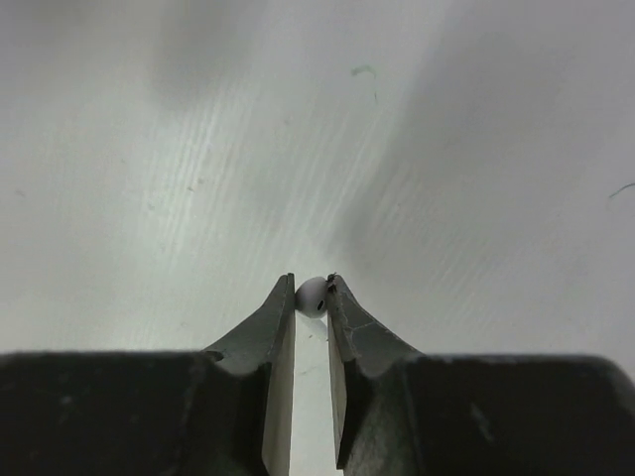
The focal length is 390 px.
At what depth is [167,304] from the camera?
209 mm

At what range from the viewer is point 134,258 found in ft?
0.658

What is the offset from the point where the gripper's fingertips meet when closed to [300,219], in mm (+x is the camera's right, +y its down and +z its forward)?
(-7, -27, 42)

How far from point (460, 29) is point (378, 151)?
0.199 feet

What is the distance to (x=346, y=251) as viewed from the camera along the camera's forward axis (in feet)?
0.644

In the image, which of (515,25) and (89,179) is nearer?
(515,25)

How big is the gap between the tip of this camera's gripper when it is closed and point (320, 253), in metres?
0.049

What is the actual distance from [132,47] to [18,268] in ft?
0.433

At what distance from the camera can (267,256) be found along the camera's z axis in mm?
198

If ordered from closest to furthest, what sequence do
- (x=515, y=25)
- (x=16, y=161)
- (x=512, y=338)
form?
1. (x=515, y=25)
2. (x=16, y=161)
3. (x=512, y=338)

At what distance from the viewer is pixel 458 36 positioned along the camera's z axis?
0.536 ft

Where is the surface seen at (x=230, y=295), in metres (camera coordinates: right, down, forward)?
(-0.046, 0.030, 0.206)

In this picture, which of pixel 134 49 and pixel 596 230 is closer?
pixel 134 49

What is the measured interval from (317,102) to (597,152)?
0.131m

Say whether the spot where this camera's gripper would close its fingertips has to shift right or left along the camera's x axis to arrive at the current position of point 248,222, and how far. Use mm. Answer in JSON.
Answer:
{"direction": "left", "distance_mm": 32}

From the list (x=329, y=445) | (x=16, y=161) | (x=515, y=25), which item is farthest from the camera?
(x=329, y=445)

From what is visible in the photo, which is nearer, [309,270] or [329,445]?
[309,270]

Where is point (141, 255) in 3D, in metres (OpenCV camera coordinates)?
(-0.091, 0.008, 0.200)

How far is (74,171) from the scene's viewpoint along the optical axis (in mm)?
187

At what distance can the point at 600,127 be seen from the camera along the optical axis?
174 millimetres

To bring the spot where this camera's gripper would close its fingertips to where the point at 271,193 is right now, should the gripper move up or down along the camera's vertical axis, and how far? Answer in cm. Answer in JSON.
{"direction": "up", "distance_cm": 3.9}

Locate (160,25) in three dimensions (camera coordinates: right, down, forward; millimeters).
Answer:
(-68, -92, 165)

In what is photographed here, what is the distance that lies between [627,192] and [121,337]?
0.272 meters

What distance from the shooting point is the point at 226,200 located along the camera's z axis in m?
0.190

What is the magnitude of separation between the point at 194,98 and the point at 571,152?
0.574 ft

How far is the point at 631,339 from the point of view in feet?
0.683

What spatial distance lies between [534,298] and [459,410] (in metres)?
0.199
